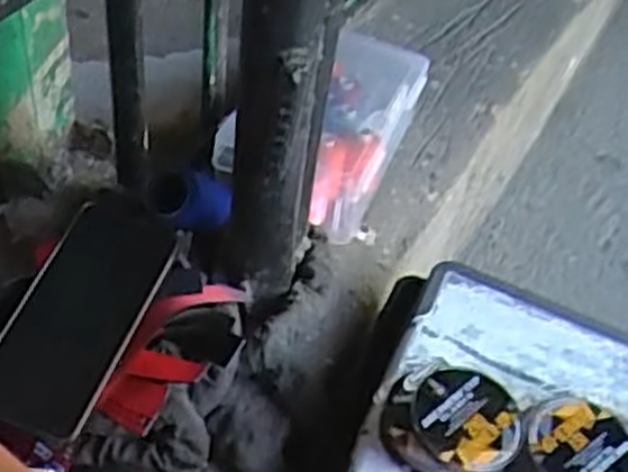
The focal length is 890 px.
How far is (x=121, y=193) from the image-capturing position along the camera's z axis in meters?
0.72

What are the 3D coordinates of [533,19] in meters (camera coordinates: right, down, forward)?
(0.252, -0.249, 1.033)

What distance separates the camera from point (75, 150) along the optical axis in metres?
0.81

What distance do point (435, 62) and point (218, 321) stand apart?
17.86 inches

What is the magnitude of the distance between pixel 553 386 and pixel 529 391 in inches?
0.84

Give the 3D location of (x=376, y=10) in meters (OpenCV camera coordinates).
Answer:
(0.071, -0.255, 1.007)

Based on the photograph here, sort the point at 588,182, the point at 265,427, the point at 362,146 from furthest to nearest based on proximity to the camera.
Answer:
the point at 588,182 > the point at 362,146 > the point at 265,427

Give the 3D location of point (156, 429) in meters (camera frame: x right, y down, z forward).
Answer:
(-0.104, 0.129, 0.586)

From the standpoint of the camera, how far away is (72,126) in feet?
2.62

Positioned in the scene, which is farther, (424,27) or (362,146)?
(424,27)

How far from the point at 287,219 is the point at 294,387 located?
0.418ft

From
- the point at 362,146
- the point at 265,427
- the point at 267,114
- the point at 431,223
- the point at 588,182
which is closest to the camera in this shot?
the point at 267,114

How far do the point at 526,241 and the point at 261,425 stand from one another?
514 mm

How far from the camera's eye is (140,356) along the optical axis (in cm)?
61.1

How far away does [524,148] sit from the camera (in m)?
1.11

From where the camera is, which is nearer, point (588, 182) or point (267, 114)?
point (267, 114)

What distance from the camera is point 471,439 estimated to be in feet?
1.88

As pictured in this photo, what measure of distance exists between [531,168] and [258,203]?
58.0 centimetres

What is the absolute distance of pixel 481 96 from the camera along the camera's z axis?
935 millimetres

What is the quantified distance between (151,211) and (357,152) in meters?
0.18

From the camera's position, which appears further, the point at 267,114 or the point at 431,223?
the point at 431,223

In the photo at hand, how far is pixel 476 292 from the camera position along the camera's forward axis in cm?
70.1

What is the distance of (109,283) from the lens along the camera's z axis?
2.488 ft
